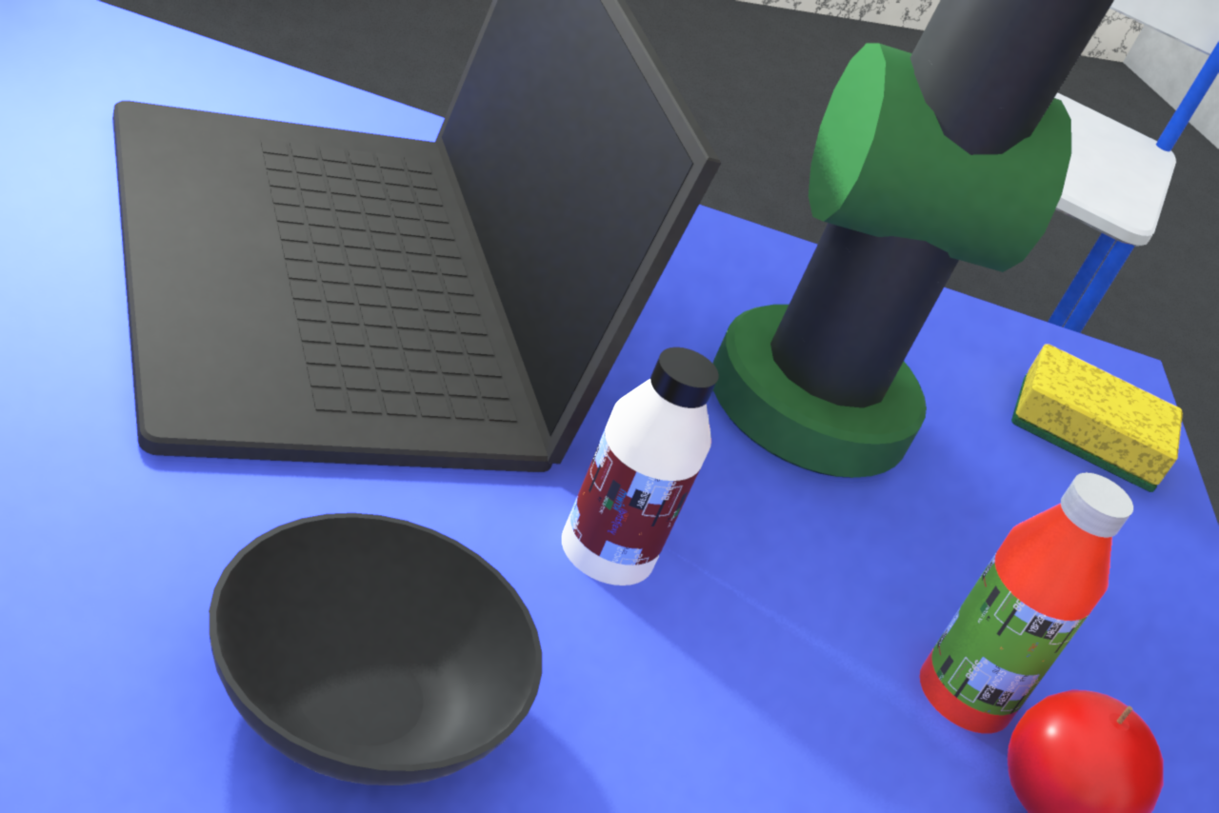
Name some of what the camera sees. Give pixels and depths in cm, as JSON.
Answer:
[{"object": "bottle", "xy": [1026, 607], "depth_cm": 72.7}]

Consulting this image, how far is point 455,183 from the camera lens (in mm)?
997

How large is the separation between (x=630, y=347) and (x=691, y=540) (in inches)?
6.59

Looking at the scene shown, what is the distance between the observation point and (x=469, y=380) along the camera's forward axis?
0.846 m

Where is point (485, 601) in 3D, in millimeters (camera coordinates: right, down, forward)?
(-57, 89, 692)

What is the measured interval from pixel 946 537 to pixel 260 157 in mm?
482

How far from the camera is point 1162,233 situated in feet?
11.672

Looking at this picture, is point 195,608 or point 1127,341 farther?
point 1127,341

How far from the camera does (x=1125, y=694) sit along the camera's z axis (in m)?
0.837

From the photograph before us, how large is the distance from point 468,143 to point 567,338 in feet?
0.743

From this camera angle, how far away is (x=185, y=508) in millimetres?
722

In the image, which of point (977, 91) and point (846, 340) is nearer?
point (977, 91)

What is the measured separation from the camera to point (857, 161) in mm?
803

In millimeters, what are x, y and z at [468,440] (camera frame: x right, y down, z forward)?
(-75, 18, 808)

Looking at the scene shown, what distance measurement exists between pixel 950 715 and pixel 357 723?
1.010 feet

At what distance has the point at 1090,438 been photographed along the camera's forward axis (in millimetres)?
1002

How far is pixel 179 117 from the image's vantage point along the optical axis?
96.2cm

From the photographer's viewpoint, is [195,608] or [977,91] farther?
[977,91]
